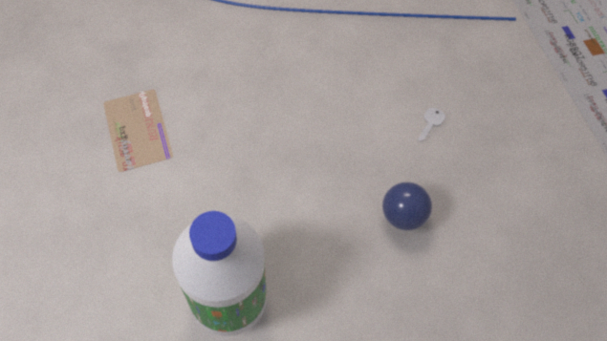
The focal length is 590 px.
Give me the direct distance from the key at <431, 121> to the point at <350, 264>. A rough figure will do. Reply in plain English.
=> Around 0.17 metres.
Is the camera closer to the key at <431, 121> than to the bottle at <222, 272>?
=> no
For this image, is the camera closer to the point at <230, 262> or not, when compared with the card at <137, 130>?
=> yes
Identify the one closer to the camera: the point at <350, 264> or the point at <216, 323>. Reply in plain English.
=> The point at <216, 323>, by the look of it.
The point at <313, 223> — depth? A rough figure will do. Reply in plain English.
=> 0.54 metres or so.
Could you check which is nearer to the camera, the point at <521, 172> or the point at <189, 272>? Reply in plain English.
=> The nearer one is the point at <189, 272>.
